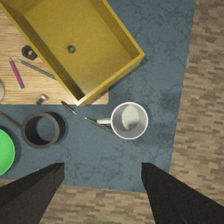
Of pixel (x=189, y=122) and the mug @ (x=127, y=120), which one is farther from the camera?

pixel (x=189, y=122)

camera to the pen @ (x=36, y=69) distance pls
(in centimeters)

38.7

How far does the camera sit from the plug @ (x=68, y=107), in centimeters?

38.9

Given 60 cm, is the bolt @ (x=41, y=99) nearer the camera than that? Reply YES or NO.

YES

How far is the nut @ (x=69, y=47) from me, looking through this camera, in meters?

0.385

